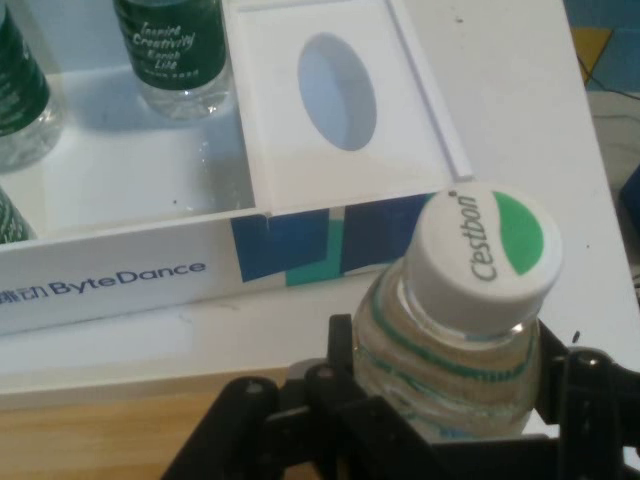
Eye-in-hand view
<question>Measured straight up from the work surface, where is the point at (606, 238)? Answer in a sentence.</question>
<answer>It's 0 mm up.</answer>
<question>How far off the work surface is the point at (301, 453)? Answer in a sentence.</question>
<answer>It's 176 mm up.</answer>
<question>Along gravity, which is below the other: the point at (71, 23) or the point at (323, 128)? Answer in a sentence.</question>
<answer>It's the point at (71, 23).</answer>
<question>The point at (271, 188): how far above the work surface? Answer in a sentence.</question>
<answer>It's 75 mm up.</answer>
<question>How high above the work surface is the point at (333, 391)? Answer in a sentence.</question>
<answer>It's 185 mm up.</answer>
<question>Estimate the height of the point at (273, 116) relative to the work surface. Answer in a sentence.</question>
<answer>It's 73 mm up.</answer>
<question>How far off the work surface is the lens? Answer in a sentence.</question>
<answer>The camera is at 308 mm.</answer>
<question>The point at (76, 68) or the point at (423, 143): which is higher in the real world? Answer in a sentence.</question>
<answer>The point at (423, 143) is higher.</answer>
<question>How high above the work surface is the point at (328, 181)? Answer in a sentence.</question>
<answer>Its height is 73 mm.</answer>
